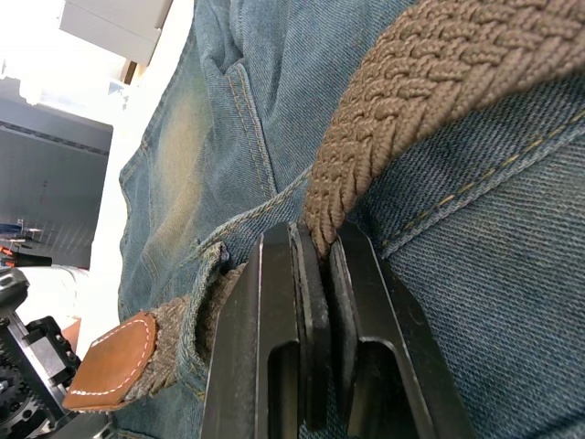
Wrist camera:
**Question:** Please estimate how far the spot at (325,240) lies from the spot at (317,416). [mm]
**Answer:** ~33 mm

**Question:** How far back from the lens is the spot at (325,240), in mm?
**Answer:** Estimated at 76 mm.

**Question:** The spot at (239,117) is it farther from camera than the spot at (556,325)?
**Answer:** yes

